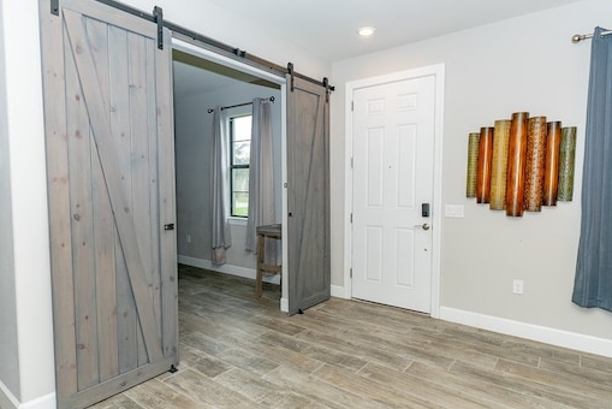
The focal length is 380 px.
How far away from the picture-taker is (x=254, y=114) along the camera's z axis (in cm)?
495

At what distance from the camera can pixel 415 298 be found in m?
3.91

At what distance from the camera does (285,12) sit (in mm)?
3050

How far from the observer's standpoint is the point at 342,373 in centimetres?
264

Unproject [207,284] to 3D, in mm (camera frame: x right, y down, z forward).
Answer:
(-1330, 1074, 4951)

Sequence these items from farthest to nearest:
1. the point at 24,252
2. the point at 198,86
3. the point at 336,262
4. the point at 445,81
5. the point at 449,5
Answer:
1. the point at 198,86
2. the point at 336,262
3. the point at 445,81
4. the point at 449,5
5. the point at 24,252

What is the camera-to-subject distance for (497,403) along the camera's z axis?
233 cm

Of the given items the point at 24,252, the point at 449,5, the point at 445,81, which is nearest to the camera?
the point at 24,252

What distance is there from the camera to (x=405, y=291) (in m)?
3.97

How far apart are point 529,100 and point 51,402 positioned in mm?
4003

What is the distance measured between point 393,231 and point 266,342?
175 cm

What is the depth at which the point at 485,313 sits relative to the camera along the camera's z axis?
3.51 meters

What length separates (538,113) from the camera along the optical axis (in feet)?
10.5

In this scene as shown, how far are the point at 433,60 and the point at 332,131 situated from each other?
1243mm

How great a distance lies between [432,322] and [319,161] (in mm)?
1968

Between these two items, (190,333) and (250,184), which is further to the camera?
(250,184)

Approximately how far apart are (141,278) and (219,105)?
3.74 metres

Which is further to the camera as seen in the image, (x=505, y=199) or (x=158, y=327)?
(x=505, y=199)

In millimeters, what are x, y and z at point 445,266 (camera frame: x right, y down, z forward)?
(1329, 595, 3697)

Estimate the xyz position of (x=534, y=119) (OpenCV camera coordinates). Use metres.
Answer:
(1.84, -0.69, 3.18)

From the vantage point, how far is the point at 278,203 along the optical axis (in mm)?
5115

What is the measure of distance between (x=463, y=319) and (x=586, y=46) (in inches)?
96.6
